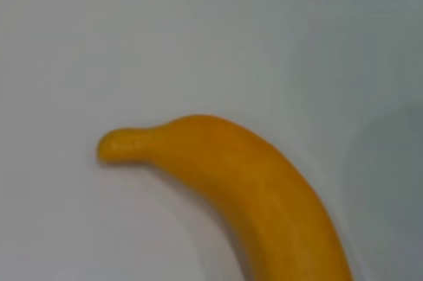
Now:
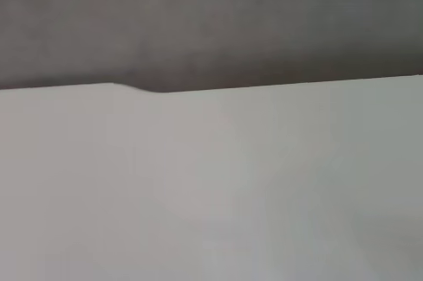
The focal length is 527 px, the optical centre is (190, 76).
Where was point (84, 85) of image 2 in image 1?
out of view
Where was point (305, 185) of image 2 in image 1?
out of view
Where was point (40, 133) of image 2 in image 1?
out of view
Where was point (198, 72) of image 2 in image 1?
out of view
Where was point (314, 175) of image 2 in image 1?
out of view
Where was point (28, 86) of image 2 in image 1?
out of view
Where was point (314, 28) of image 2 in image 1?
out of view
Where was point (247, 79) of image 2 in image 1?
out of view
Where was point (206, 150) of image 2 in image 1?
out of view
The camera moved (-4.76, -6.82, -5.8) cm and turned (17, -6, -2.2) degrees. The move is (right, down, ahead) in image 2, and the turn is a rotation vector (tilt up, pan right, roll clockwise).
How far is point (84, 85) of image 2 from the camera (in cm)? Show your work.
In image 1: out of view, so can't triangulate
Depth ≈ 54.3 cm
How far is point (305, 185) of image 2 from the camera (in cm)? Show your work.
In image 1: out of view, so can't triangulate
Depth ≈ 43.7 cm
